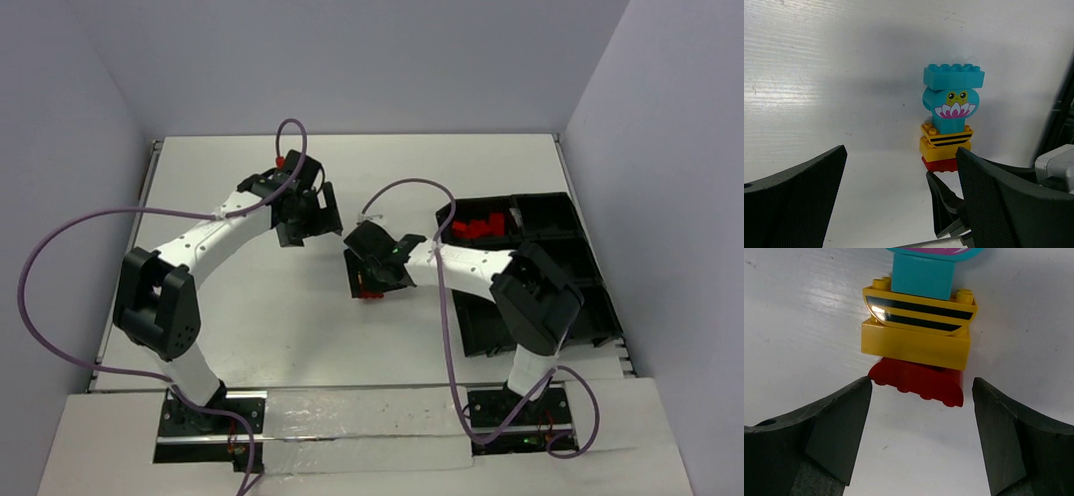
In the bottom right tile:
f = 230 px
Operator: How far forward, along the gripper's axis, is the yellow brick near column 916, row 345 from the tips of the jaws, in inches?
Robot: Roughly 0.3in ahead of the tips.
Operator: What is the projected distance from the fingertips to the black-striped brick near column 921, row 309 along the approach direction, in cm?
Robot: Still 1.7cm.
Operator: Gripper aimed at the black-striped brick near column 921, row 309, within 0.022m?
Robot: No
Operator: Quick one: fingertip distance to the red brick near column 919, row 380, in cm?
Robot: About 0.9cm.
